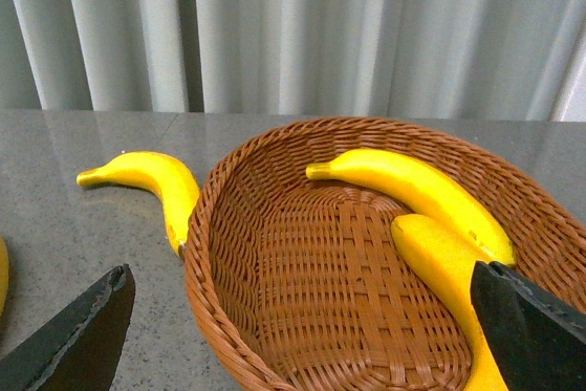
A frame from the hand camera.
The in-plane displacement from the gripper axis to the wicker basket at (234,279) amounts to 24 mm left and 132 mm down.
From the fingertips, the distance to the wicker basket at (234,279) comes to 192 mm.
